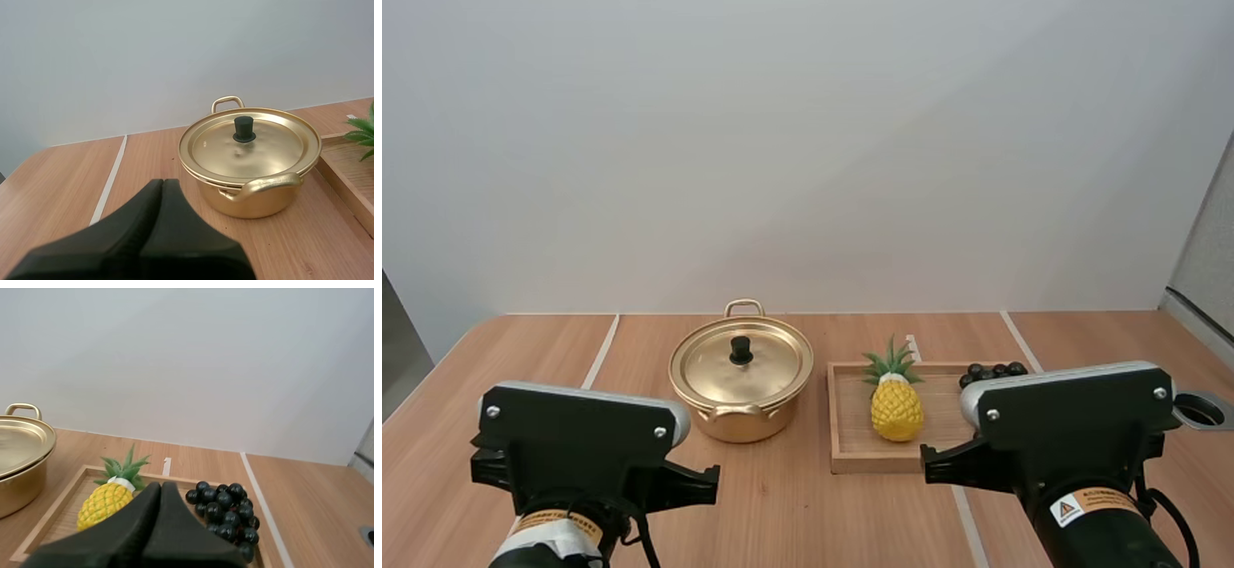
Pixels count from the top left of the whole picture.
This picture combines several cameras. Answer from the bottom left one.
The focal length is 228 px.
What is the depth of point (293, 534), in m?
0.32
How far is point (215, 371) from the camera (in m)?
0.44
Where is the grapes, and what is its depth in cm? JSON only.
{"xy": [225, 512], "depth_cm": 26.7}
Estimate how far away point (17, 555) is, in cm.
21.4
